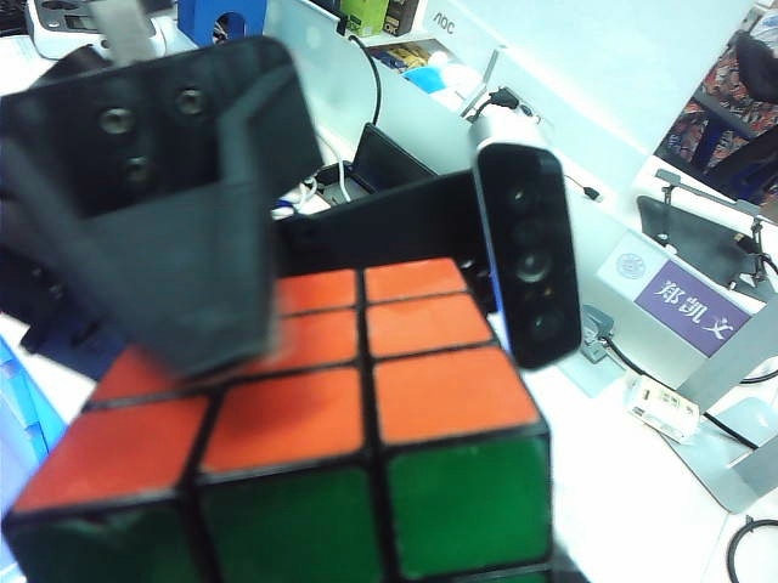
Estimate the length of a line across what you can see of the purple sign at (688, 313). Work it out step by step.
Real size ≈ 7.5 cm
Opposite edges: (675, 332), (709, 286)
Apparent size = √((709 − 675)² + (332 − 286)²) = 57 px
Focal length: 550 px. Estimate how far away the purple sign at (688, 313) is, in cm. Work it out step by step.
Depth = focal length × real size / apparent size = 550 × 7.5 / 57 = 72.4 cm
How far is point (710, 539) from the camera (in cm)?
61.4
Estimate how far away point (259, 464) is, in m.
0.06
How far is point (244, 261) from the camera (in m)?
0.08
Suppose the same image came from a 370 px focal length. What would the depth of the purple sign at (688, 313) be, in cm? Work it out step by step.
Depth = focal length × real size / apparent size = 370 × 7.5 / 57 = 48.7 cm
